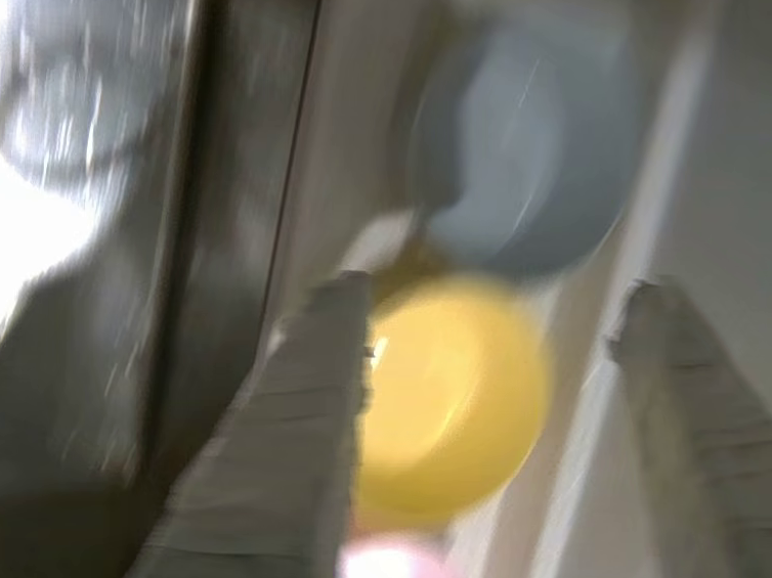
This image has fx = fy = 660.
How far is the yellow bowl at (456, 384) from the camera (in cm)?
33.9
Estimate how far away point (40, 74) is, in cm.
41.9
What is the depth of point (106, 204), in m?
0.459
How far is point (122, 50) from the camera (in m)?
0.429
